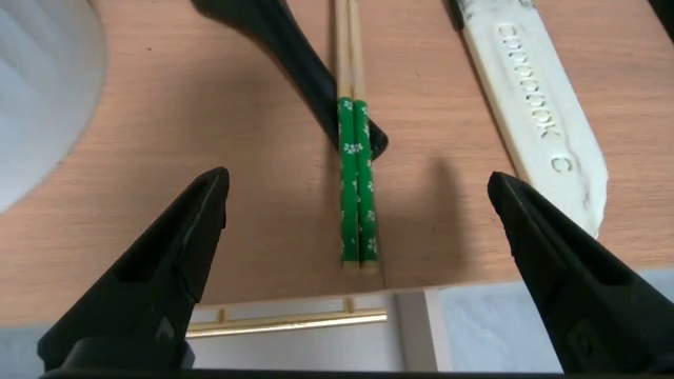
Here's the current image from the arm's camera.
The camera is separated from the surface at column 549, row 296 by 8.8 cm.
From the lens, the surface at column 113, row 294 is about 7.0 cm away.
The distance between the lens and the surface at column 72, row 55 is 14.8 cm.
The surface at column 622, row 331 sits 6.6 cm from the camera.
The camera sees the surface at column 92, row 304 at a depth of 6.8 cm.
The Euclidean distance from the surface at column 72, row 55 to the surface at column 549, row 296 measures 19.9 cm.
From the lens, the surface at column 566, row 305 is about 8.4 cm away.
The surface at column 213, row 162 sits 16.4 cm from the camera.
